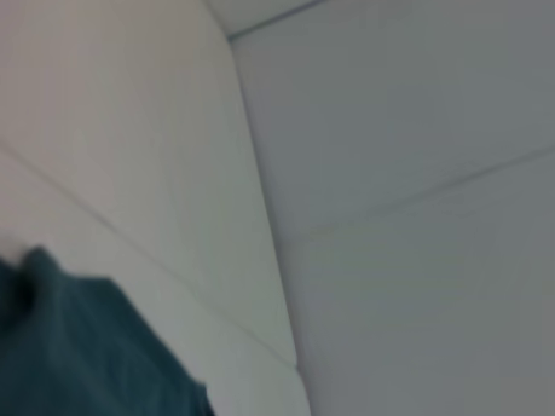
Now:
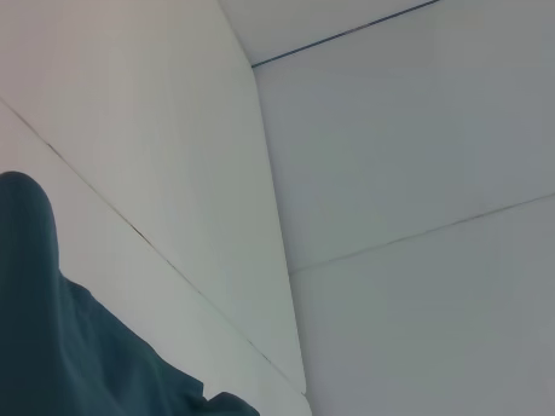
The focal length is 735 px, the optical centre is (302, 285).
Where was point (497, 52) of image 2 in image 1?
[475, 9]
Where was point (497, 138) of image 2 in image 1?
[478, 98]
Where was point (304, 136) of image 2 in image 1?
[284, 106]
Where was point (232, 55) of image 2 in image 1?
[206, 28]
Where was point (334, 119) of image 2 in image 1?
[313, 87]
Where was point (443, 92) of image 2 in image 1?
[421, 53]
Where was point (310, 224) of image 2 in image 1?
[295, 196]
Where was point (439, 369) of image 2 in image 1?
[429, 335]
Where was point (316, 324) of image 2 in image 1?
[305, 297]
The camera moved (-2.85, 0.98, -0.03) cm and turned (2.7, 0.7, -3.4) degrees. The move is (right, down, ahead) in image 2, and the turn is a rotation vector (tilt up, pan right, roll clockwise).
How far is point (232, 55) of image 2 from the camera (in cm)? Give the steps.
In image 1: (206, 28)
Lens distortion: small
Without the rotation = (206, 28) rotated by (-2.7, -0.7, 3.4) degrees = (213, 60)
Parallax in x = 213 - 232 = -19 px
Pixels from centre = 213 - 302 = -89 px
Depth = (focal length * move right - pixels from centre * move ahead) / parallax = (735 * (-2.85) - (-89) * (-0.03)) / (-19) = (-2094.75 - 2.67) / (-19) = -2097.42 / (-19) = 110.4 cm
